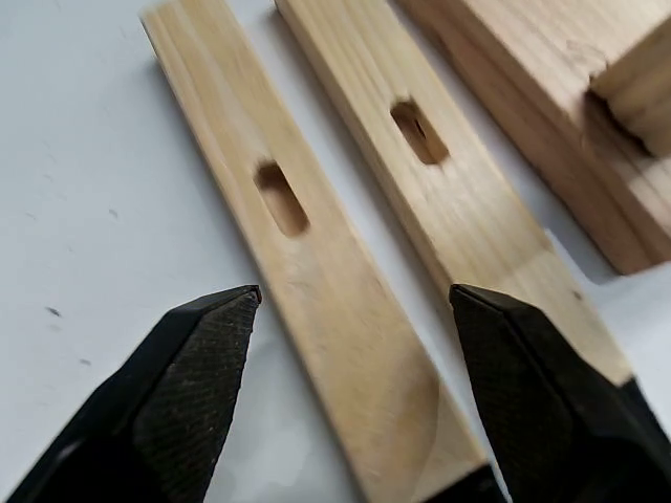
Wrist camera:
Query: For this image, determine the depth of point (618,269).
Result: ~126 millimeters
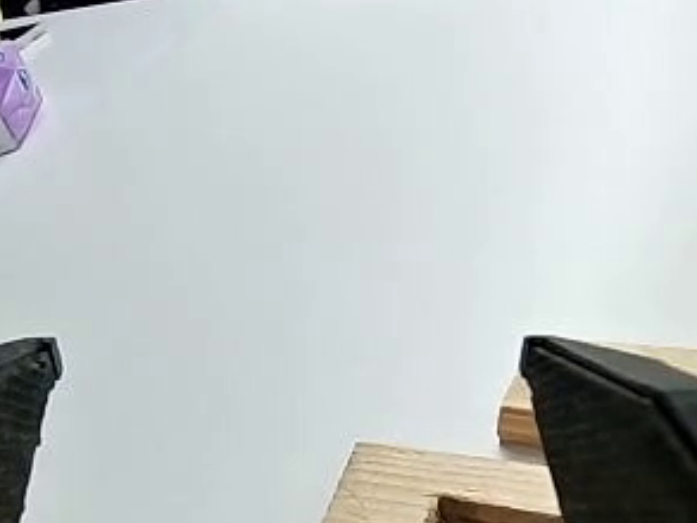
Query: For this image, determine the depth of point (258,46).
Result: ~634 millimeters
